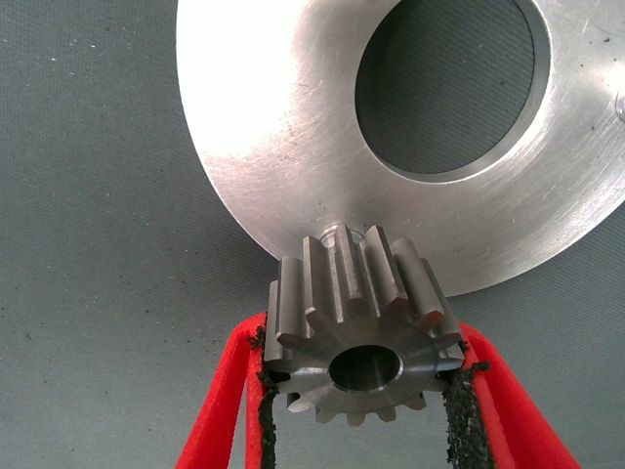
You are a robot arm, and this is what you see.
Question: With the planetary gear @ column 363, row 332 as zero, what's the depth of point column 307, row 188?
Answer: roughly 0.035 m

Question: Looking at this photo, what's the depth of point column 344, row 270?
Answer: roughly 0.077 m

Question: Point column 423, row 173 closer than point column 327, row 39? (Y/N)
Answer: N

